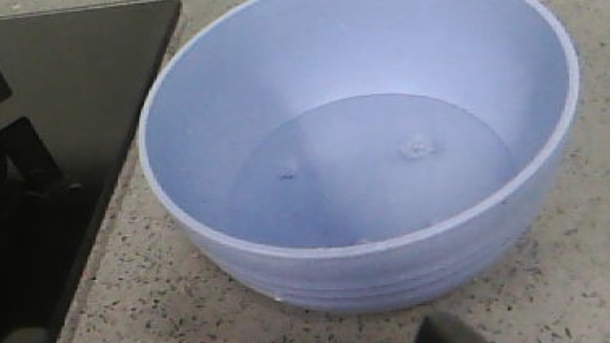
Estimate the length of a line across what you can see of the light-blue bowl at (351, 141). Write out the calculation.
Physical size ≈ 13.7 cm
Opposite edges: (141, 138), (565, 138)
Apparent size = 565 - 141 = 424 px
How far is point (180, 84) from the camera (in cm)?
30.6
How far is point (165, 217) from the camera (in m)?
0.352
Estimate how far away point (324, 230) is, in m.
0.312
